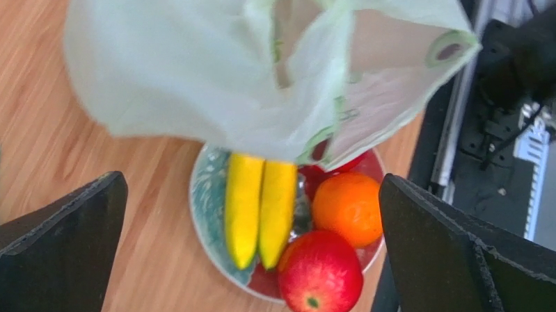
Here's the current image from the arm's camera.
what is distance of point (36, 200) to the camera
Roughly 0.455 metres
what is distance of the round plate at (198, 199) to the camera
Roughly 0.463 metres
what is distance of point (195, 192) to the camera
Roughly 0.462 metres
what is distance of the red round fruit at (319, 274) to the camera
Roughly 0.398 metres
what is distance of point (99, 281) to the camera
Roughly 0.123 metres
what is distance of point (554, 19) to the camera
Roughly 0.209 metres
